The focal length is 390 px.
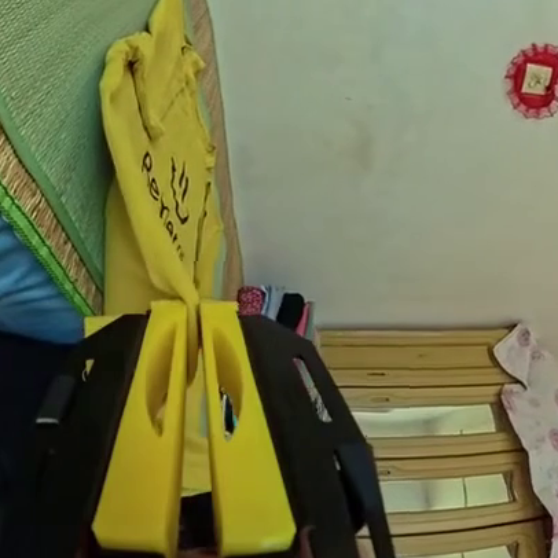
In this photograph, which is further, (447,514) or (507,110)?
(447,514)

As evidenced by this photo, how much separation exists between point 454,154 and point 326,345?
1.28 metres

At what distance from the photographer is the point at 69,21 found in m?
0.29

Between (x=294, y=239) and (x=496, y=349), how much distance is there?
1.49 m

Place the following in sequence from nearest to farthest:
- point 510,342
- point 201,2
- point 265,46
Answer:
point 201,2 < point 265,46 < point 510,342

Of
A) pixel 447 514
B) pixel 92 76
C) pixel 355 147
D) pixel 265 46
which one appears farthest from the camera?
pixel 447 514

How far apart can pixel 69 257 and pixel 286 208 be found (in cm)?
139.7

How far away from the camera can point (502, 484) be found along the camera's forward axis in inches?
72.07

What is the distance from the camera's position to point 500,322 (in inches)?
92.82

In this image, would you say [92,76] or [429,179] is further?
[429,179]

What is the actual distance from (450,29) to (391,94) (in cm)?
30.4

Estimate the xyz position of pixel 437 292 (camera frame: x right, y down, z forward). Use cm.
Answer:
(89.3, 6.0, 211.2)

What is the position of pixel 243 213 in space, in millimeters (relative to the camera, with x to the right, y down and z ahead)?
(-145, -282, 1662)

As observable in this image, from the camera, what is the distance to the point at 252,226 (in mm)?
1713

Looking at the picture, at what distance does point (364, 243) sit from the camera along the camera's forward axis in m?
1.81

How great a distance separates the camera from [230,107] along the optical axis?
1272mm

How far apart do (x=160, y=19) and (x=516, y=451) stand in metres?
2.47

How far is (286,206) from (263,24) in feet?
2.46

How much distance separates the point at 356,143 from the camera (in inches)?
55.17

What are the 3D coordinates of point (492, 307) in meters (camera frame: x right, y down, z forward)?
(1.322, 0.146, 2.230)

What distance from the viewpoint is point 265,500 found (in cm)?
6.5

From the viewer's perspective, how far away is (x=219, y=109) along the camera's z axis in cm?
119.2

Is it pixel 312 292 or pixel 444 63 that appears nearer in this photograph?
pixel 444 63
